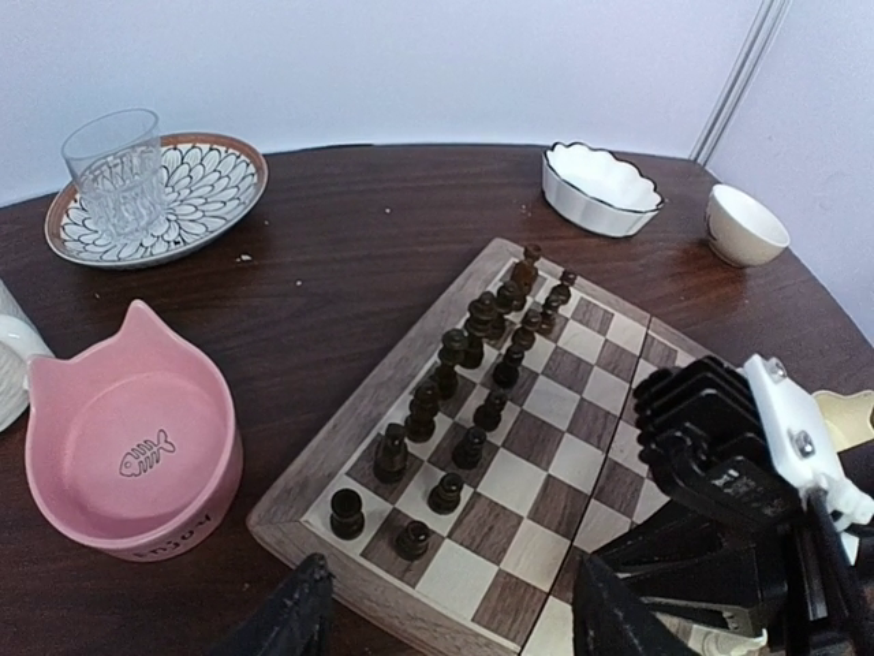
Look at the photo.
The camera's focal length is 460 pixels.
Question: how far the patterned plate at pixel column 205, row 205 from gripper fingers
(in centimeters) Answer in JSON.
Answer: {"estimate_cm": 38.9}

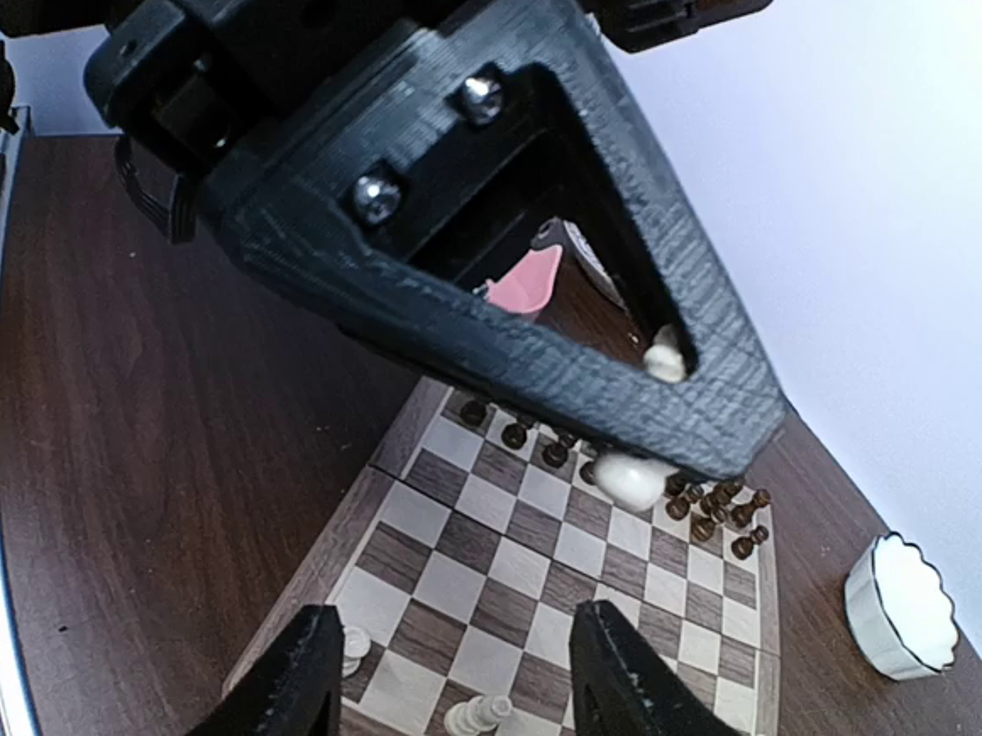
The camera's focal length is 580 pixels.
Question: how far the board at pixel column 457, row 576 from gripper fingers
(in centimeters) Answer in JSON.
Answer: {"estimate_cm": 18.7}

